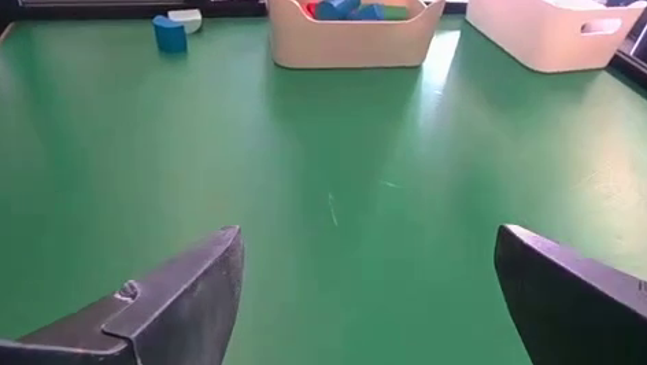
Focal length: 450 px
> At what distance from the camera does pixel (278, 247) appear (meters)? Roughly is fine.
Approximately 0.31 m
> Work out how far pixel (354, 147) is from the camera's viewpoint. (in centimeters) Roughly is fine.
Approximately 40 cm
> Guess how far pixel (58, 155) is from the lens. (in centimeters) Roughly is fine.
Approximately 37 cm
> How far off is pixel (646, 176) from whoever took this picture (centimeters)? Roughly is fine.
Approximately 39 cm
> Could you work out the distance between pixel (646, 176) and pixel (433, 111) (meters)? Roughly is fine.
Approximately 0.20 m
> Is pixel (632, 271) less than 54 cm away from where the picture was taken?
Yes
